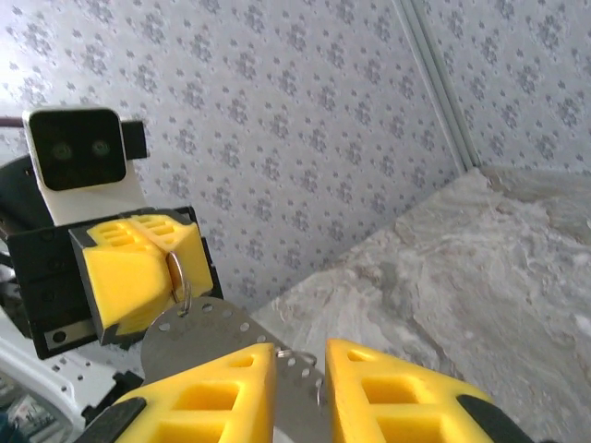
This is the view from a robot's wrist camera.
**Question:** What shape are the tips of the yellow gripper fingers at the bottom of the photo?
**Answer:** Tapered, roughly triangular.

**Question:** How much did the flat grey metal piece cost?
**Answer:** Can't tell from the photo.

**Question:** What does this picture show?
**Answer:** Two robot grippers with yellow fingers are near a flat grey metal piece with small rings, with a marble-patterned surface and flower-patterned wallpaper behind.

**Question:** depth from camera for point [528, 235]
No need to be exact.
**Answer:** 0.53 m

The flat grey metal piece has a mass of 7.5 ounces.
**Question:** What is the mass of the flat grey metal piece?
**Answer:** 7.5 ounces.

